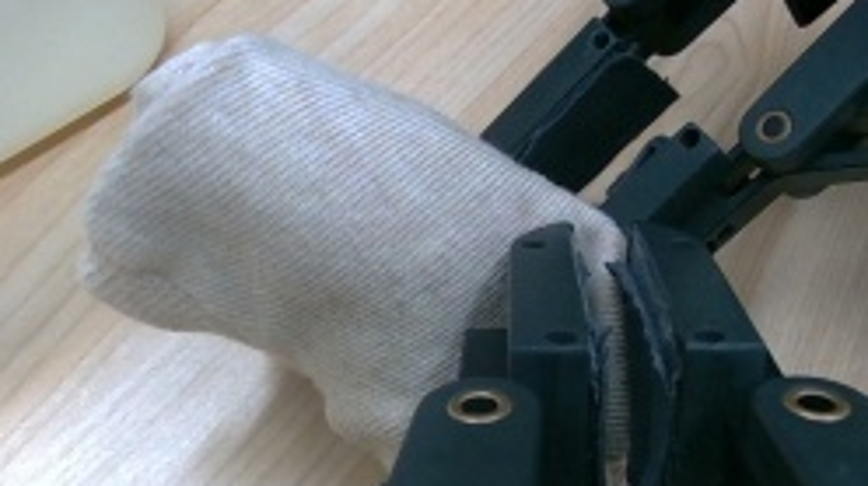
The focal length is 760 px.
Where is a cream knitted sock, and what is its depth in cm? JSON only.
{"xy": [306, 215], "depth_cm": 8.3}
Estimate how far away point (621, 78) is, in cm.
12.7
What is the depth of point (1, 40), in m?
0.131
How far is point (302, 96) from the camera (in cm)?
8.3
